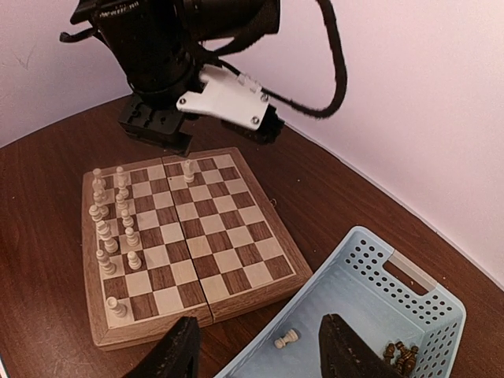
- With 0.1m more along my pointing direction, would I still be short of the light-blue basket at [352, 287]?
= Yes
- So is the light-blue basket at [352, 287] left of the fingers, or right of them?
= right
- lateral delta fingertips to the board at [219, 255]
In meters, please. No need to be exact. Just the number. Use signs: + is right.
= -0.05
